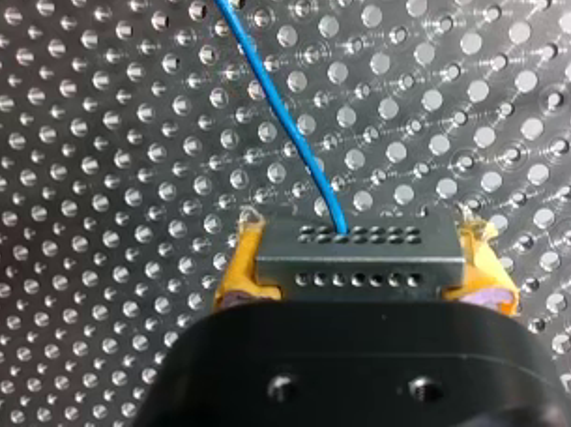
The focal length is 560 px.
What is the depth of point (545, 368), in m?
0.081
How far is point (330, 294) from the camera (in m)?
0.116
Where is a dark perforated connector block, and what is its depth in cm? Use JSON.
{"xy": [395, 261], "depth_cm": 11.2}
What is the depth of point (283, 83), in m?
0.262
